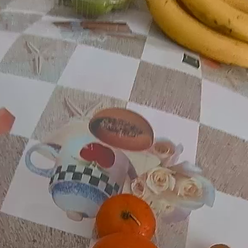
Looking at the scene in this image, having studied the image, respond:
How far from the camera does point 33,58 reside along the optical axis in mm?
251

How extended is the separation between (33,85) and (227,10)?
0.232m

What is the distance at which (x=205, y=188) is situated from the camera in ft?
0.652

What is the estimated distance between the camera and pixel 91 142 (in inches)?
8.10

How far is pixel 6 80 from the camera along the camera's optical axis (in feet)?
0.757

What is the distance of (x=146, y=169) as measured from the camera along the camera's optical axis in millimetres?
199

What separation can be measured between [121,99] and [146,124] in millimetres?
34

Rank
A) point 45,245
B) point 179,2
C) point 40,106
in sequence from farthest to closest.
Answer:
1. point 179,2
2. point 40,106
3. point 45,245

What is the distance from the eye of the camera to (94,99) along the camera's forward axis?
23.2 cm

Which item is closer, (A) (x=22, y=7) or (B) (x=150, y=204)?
(B) (x=150, y=204)

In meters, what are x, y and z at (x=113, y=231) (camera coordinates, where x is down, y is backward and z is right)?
(0.062, -0.142, -0.006)

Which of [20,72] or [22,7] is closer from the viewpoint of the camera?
[20,72]

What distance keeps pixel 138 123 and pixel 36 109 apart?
88 mm

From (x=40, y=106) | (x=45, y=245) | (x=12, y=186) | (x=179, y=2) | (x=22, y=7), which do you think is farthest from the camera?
(x=22, y=7)

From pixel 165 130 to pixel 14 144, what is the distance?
0.412ft

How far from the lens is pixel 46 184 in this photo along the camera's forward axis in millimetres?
179

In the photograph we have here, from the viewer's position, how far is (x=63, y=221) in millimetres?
165

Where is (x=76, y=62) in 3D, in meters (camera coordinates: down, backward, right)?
(-0.064, -0.257, -0.047)

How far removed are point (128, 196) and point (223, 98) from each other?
6.53 inches

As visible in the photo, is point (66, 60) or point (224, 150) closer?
point (224, 150)

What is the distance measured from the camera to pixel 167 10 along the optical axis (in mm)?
294

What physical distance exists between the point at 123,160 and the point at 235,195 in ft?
0.324

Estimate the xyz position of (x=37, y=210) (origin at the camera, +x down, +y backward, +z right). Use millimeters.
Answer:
(58, -166, -61)
